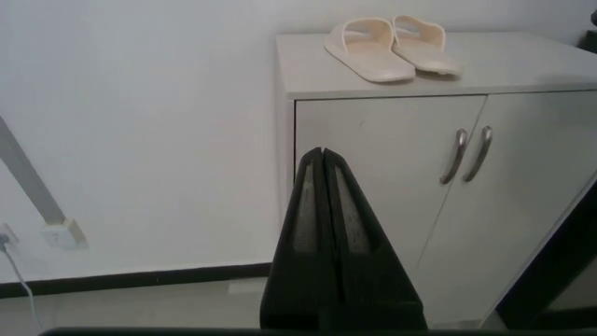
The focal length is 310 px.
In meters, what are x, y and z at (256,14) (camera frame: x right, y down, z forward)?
(-0.082, -0.330, 0.629)

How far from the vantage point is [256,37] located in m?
0.652

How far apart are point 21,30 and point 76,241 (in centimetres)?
58.0

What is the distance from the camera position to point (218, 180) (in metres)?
0.847

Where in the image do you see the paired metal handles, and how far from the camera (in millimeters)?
[460,150], 468 millimeters

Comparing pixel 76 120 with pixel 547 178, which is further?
pixel 76 120

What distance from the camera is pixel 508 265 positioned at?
722 mm

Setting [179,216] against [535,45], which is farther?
[179,216]

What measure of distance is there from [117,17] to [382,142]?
1.889 ft

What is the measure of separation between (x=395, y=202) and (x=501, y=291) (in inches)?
20.92

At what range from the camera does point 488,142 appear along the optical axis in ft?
1.534

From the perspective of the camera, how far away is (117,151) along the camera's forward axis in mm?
760

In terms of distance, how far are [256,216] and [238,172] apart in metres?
0.177

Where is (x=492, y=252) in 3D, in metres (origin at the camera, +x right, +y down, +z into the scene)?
(0.455, 0.186, 0.681)

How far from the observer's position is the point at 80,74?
2.126ft

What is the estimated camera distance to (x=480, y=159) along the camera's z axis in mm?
486

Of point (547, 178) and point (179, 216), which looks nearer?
point (547, 178)

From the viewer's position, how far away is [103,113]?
27.59 inches
